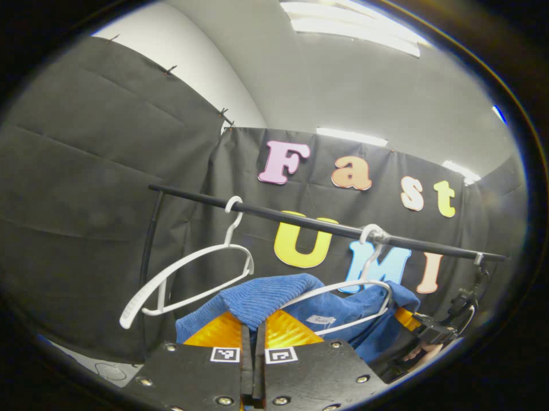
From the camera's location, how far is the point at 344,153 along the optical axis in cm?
105.7

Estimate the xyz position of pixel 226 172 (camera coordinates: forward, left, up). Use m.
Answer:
(1.178, 0.317, 0.258)

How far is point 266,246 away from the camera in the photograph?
97.7 centimetres

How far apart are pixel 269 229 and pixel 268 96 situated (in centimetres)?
283.1

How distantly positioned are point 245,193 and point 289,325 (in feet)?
3.450

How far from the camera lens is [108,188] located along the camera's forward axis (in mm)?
531

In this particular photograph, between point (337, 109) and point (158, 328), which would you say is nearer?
point (158, 328)

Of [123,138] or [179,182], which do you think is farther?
[179,182]

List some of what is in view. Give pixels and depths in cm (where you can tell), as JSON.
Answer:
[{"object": "blue ribbed garment", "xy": [263, 297], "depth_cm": 12.0}, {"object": "empty white hanger", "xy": [189, 274]}, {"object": "black rail", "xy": [309, 223], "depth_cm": 27.0}]

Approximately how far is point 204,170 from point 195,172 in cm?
8.3

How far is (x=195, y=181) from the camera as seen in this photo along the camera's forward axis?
42.36 inches

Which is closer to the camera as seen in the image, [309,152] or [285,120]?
[309,152]

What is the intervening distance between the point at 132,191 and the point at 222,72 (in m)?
2.276

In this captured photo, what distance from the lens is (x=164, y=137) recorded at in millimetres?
801

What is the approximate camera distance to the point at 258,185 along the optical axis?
1.114 m

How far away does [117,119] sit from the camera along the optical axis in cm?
49.9

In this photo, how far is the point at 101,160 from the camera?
0.475m

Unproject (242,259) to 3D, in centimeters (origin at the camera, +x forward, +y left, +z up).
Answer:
(92.6, 16.4, -32.9)
